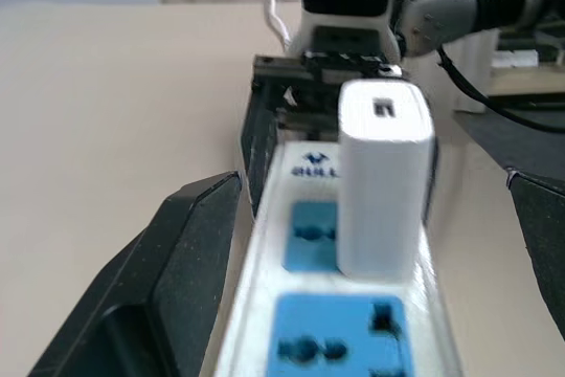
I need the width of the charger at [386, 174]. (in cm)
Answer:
Somewhere near 2.4 cm.
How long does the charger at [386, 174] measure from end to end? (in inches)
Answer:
I'd put the charger at [386, 174] at 2.4 in.
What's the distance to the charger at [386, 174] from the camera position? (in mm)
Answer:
Depth: 106 mm.
